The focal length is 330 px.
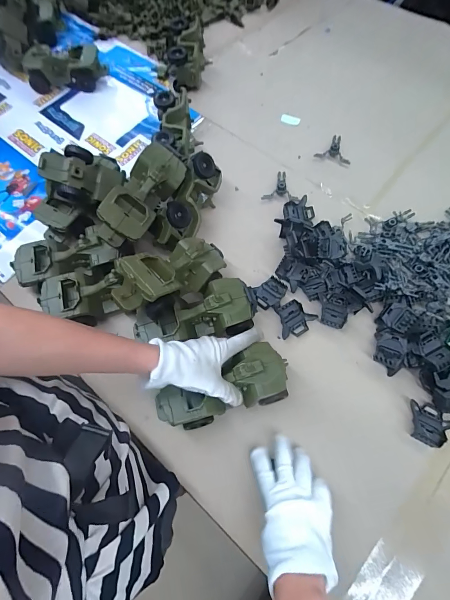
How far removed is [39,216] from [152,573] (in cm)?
55.8

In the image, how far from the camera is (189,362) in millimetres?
409

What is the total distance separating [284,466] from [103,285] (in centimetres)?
37.4

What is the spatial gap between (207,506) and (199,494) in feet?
0.062

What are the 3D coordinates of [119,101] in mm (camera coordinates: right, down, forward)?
(-255, -480, 783)

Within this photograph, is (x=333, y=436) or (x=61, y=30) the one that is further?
(x=61, y=30)

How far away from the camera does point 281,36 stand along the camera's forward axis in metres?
0.841

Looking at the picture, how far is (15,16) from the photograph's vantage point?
0.777 metres

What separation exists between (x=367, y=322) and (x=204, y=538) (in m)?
1.008

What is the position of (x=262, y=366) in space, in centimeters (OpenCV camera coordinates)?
(5.1, 9.1, 44.8)

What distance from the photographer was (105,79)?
31.27 inches

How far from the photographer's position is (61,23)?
0.832 meters

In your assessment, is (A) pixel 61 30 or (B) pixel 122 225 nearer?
(B) pixel 122 225

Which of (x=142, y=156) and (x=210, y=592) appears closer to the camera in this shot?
(x=142, y=156)

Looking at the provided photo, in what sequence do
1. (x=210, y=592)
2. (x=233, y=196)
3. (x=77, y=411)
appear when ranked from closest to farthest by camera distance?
(x=77, y=411) < (x=233, y=196) < (x=210, y=592)

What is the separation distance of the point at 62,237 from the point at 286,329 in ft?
1.439

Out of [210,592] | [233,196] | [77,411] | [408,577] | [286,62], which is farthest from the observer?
[210,592]

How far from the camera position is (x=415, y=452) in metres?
0.470

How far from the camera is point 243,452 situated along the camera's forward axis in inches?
19.83

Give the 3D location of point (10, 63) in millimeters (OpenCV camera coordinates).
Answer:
(-534, -588, 800)

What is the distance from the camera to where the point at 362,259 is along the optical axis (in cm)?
56.5

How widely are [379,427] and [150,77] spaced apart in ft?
2.940

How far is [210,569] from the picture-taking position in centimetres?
106.6
